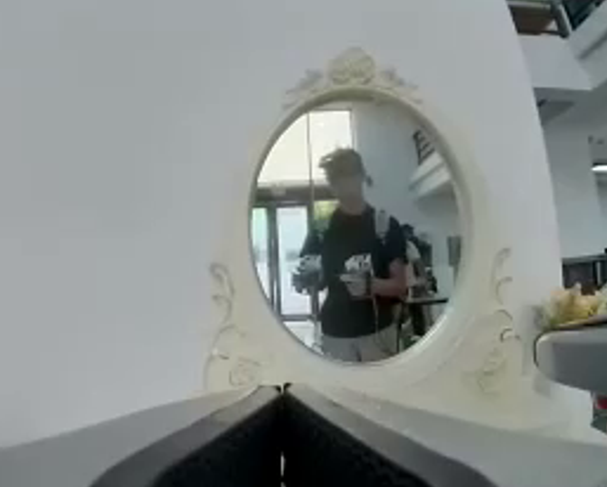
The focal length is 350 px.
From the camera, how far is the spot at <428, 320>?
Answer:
72.8 centimeters.
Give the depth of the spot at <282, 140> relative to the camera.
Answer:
Estimated at 74.0 centimeters.
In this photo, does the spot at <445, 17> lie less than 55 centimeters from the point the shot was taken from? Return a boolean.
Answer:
false
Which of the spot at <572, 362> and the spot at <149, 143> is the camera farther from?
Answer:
That would be the spot at <149, 143>.
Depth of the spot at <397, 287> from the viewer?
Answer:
Somewhere near 73.2 centimeters.
